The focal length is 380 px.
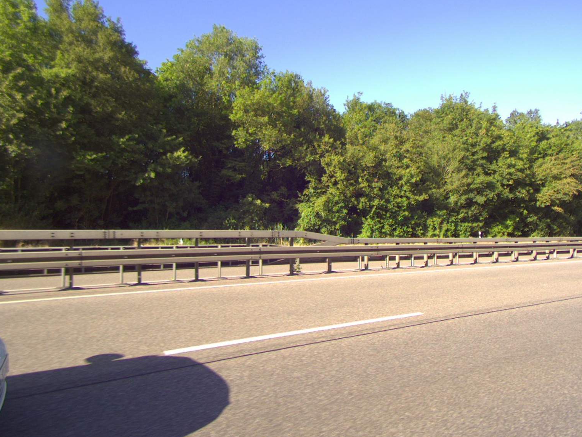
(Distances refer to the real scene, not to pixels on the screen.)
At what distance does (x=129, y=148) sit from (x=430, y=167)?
2986 cm

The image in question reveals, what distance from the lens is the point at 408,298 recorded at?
280 inches

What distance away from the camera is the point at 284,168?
110ft

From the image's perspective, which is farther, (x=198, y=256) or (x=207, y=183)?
(x=207, y=183)

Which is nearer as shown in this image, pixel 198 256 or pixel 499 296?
pixel 499 296

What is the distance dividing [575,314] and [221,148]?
27193 mm

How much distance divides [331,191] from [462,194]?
14.8 metres

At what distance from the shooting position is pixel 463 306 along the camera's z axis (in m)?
6.53

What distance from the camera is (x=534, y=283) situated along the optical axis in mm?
9113

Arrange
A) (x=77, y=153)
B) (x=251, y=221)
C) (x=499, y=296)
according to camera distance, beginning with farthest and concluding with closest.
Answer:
1. (x=251, y=221)
2. (x=77, y=153)
3. (x=499, y=296)

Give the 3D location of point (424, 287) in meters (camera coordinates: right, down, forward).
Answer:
(2.95, 1.47, 8.30)

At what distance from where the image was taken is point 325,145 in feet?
104

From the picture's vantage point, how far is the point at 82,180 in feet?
76.3

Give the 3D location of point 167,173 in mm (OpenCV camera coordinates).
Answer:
(-8535, -2959, 26279)

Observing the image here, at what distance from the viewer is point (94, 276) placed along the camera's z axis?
40.3ft

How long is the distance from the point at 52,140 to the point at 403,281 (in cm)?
2094

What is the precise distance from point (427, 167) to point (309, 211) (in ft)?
56.4

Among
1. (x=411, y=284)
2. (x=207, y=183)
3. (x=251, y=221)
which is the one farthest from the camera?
(x=207, y=183)

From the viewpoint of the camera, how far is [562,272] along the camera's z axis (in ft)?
36.0

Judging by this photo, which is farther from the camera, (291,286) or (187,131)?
(187,131)

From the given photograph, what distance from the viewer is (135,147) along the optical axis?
914 inches

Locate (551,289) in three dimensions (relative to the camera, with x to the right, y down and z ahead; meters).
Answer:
(5.77, 1.50, 8.28)

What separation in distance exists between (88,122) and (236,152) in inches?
453
